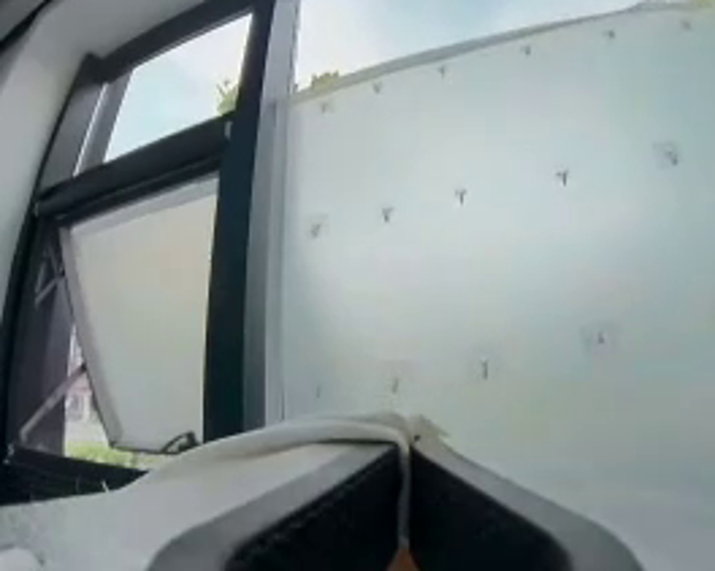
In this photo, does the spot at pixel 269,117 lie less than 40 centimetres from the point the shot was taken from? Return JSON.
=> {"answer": false}
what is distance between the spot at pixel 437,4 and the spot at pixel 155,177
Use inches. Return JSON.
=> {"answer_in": 34.3}
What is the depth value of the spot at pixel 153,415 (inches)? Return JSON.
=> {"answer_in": 37.5}
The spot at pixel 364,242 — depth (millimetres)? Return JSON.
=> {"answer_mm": 775}
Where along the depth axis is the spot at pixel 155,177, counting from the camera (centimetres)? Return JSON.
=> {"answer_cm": 103.4}
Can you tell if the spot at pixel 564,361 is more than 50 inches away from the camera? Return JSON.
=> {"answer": false}
